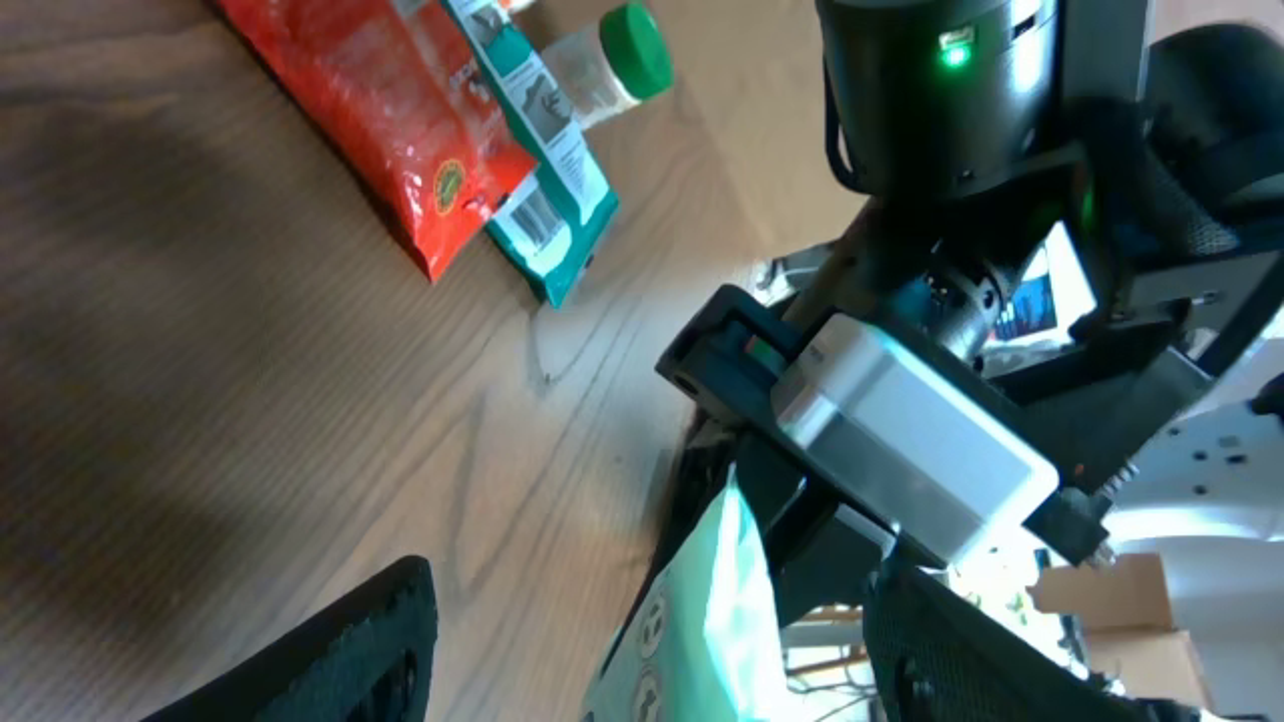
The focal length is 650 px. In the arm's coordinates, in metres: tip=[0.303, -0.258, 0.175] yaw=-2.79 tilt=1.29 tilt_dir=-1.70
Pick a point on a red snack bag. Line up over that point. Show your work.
Red snack bag: at (372, 61)
Where the gripper would land: (63, 671)
Gap right in the picture ≈ -0.002 m
Gap up in the picture ≈ 0.247 m
Picture right, in the arm's axes = (cos(yaw), sin(yaw)) = (cos(-2.79), sin(-2.79)) = (-0.939, -0.344)
Picture up, in the arm's axes = (-sin(yaw), cos(yaw)) = (0.344, -0.939)
Move = gap right × picture right + gap up × picture up = -0.002 × (-0.939, -0.344) + 0.247 × (0.344, -0.939) = (0.087, -0.231) m
New position = tip + move = (0.303, -0.258) + (0.087, -0.231) = (0.390, -0.489) m
Length of the move = √(0.087² + (-0.231)²) = 0.247 m
Lined up already (within 0.02 m)? 0.247 ≥ 0.02, so no
